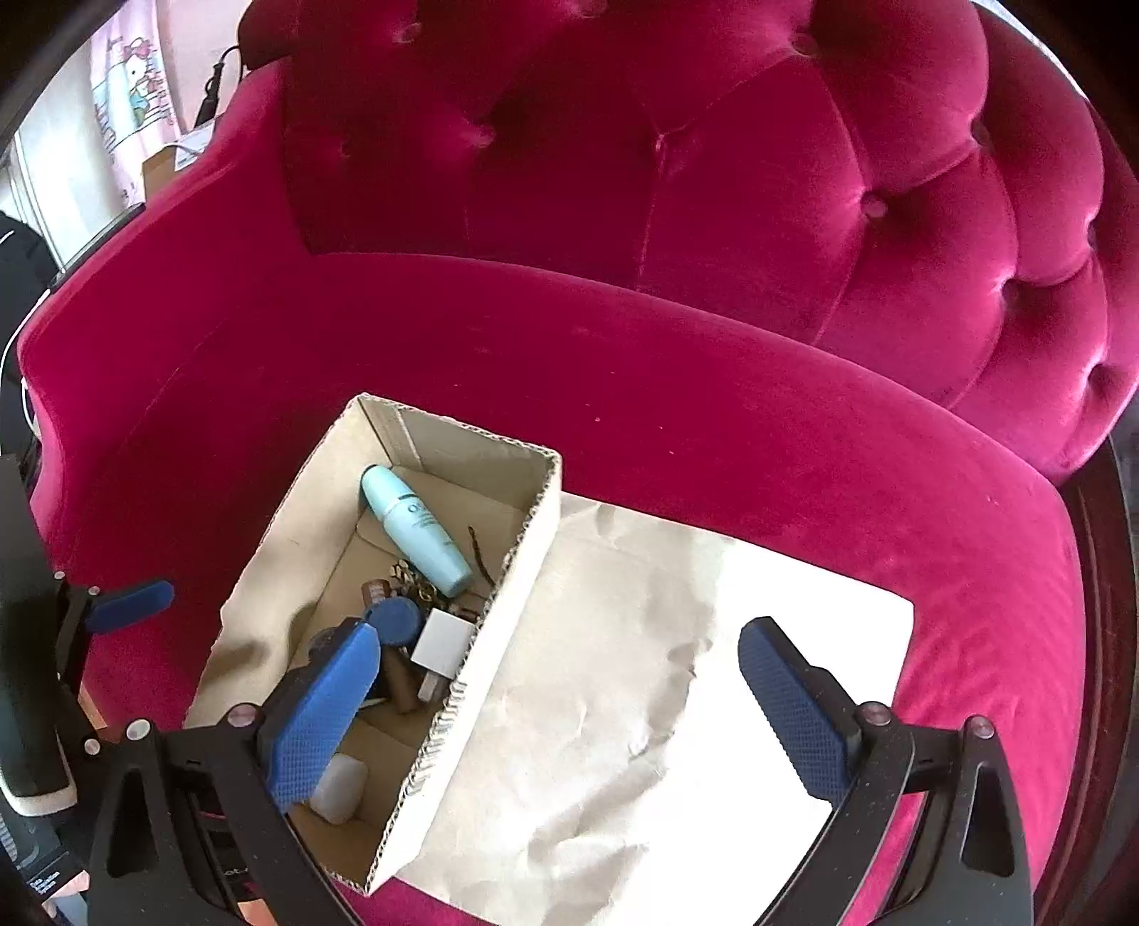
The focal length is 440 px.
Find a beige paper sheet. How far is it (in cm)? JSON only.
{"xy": [623, 783], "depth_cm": 19.2}
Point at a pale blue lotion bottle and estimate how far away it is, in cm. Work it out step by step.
Position in the image: (393, 503)
Edge pixels: (396, 544), (433, 515)
Apparent span = √((433 − 396)² + (544 − 515)²) = 47 px
Physical span ≈ 2.5 cm
Depth = focal length × physical span / apparent span = 440 × 2.5 / 47 = 23.4 cm
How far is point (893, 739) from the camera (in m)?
0.057
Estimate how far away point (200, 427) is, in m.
0.307
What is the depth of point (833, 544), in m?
0.241
